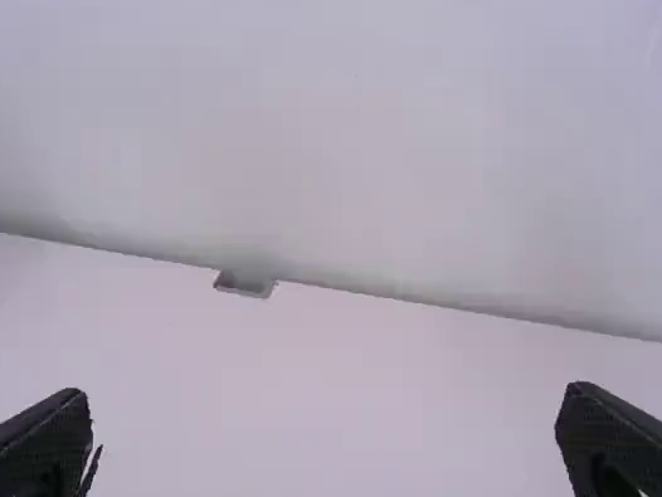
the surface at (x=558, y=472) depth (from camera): 388 mm
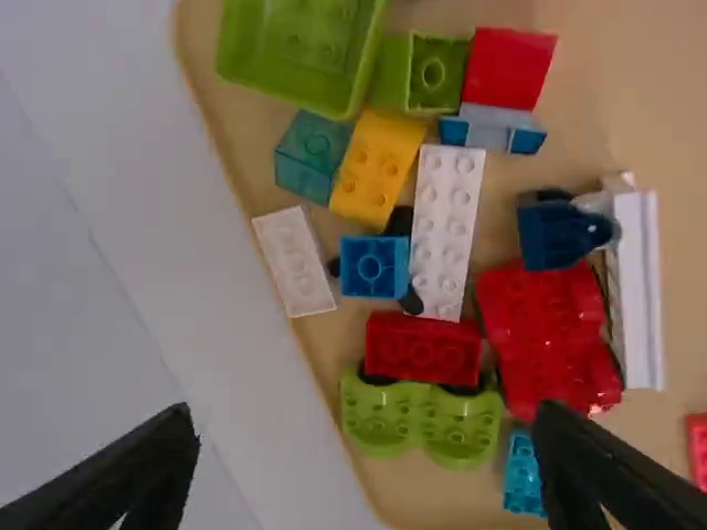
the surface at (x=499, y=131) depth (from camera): 202 mm
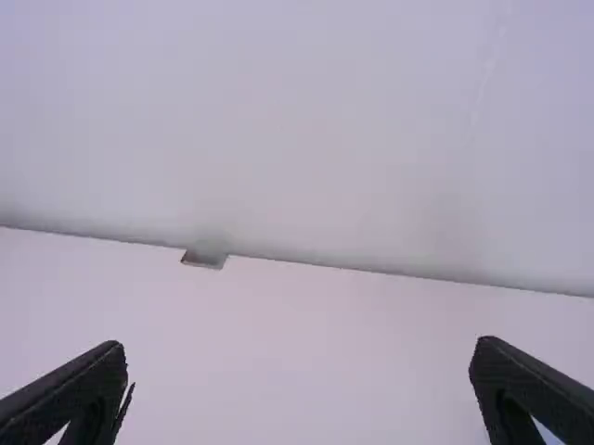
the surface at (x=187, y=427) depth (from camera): 356 mm
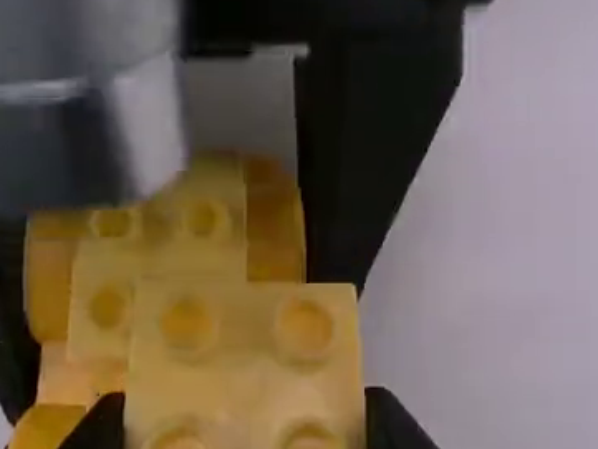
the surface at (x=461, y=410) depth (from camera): 157 mm
